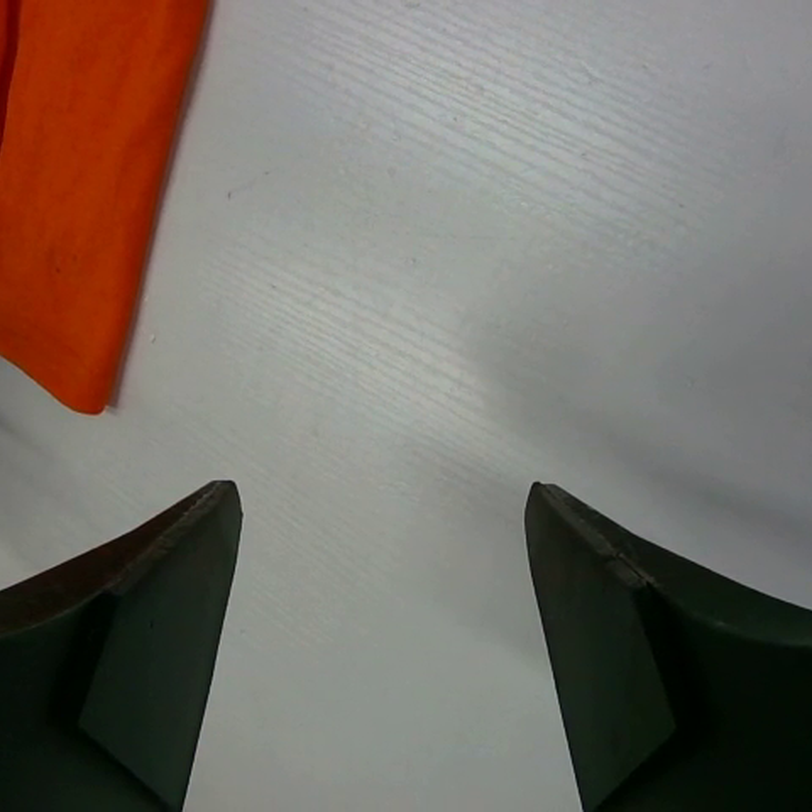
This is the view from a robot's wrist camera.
How far do I shift left or right to line up with the orange cloth at 10,122, in centimeters? Answer: Should be 15 centimetres to the left.
What is the depth value of the orange cloth at 10,122, in centimeters? Answer: Estimated at 27 centimetres.
